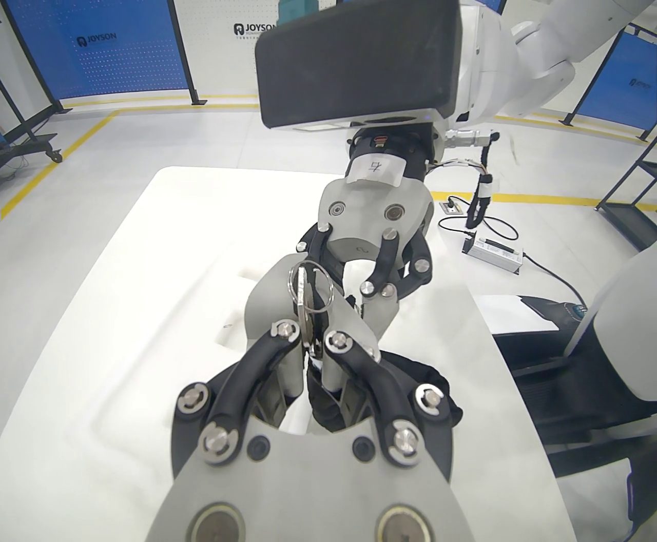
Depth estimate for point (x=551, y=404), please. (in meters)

0.532 meters

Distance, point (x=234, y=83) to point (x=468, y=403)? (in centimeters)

322.2 centimeters

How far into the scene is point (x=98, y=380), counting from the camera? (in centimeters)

26.0 centimeters

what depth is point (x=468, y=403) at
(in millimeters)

281 millimeters

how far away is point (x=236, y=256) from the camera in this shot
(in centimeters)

35.6 centimeters

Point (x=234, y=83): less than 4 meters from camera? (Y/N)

Y

